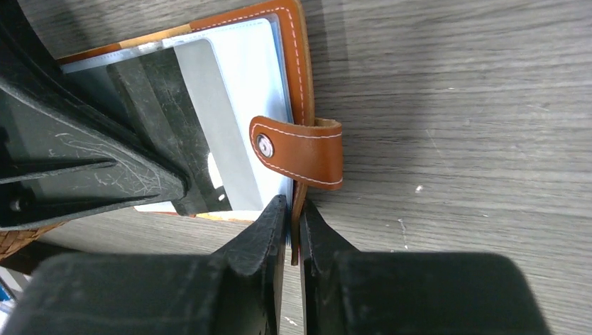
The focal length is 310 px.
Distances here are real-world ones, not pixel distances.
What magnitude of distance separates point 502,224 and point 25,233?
11.99 inches

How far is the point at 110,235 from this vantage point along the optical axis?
0.26m

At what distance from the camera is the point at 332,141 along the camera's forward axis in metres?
0.10

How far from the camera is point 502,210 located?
0.377 feet

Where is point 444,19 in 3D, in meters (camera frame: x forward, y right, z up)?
(0.095, 0.046, 0.046)

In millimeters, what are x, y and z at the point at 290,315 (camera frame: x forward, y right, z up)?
(204, -4, -99)

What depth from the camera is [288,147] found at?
10.4 cm

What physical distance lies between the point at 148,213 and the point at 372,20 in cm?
19.3

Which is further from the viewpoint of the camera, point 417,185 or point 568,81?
point 417,185

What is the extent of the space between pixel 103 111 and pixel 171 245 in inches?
4.29

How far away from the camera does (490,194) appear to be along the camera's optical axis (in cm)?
11.4

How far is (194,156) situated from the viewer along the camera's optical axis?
15.6 cm

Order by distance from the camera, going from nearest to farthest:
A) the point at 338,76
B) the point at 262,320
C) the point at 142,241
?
the point at 262,320 → the point at 338,76 → the point at 142,241

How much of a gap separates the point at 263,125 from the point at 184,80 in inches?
2.10

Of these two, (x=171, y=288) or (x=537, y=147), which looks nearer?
(x=171, y=288)

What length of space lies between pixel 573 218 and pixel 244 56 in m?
0.13

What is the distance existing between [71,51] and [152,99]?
7.0cm

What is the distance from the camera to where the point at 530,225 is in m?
0.11

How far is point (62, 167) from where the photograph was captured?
14.0 centimetres

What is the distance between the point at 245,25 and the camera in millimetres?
114

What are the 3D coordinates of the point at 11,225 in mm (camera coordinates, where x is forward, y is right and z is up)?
(136, -126, -26)

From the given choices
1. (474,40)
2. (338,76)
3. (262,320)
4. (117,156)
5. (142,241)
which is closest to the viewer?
(262,320)

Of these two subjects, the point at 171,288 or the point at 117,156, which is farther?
the point at 117,156
